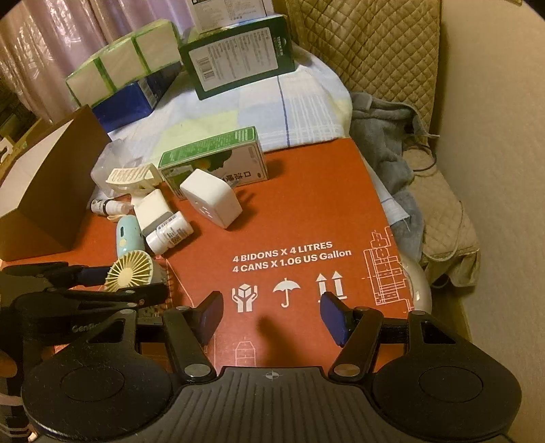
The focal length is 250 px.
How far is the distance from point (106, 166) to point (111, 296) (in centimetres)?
23.1

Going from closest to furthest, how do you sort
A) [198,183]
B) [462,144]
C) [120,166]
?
[198,183], [120,166], [462,144]

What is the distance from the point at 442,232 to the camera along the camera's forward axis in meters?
0.533

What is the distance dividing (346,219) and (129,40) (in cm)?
50.5

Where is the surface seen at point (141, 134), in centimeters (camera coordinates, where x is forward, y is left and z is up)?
(42.3, 25.4, 19.8)

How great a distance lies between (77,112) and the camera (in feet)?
1.119

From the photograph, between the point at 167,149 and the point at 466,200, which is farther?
the point at 466,200

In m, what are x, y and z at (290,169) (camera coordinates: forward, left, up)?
(0.289, -0.021, 0.078)

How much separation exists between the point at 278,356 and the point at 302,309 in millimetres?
43

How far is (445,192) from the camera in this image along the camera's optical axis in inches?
23.30

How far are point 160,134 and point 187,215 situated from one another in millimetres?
225

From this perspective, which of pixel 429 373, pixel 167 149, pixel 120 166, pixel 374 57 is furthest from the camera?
pixel 374 57

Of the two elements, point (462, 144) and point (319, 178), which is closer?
point (319, 178)

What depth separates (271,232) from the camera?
247mm

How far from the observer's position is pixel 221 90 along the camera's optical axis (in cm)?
43.6

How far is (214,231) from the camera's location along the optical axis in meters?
0.262

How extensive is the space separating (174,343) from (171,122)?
45.3 cm

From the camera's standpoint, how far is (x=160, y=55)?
38.0 centimetres

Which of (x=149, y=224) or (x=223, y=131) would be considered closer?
(x=149, y=224)

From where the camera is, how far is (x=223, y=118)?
1.247 ft

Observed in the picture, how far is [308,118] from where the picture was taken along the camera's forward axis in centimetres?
33.3

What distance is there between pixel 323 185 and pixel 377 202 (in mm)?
61

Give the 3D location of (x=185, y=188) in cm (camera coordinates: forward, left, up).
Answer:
(23.9, 8.6, 4.8)
